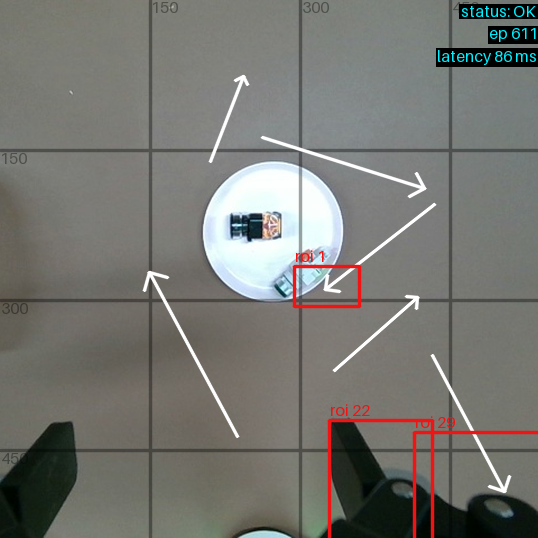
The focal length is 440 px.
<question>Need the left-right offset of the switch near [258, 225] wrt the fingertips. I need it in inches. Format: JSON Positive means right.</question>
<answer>{"right_in": 2.0}</answer>
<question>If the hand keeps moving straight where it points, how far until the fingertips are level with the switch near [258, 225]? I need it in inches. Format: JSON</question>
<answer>{"estimate_in": 16.0}</answer>
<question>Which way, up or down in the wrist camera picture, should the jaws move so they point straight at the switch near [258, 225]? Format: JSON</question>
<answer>{"estimate": "up"}</answer>
